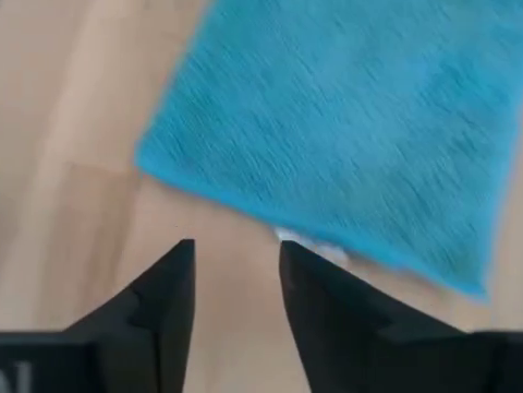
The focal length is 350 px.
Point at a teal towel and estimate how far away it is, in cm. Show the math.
Position in the image: (337, 120)
Edges: (180, 67), (514, 148)
Apparent span = √((514 − 180)² + (148 − 67)²) = 344 px
Real span ≈ 15.6 cm
Depth = focal length × real span / apparent span = 350 × 15.6 / 344 = 15.9 cm
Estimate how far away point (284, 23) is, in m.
0.17
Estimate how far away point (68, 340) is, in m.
0.04
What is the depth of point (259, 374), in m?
0.14
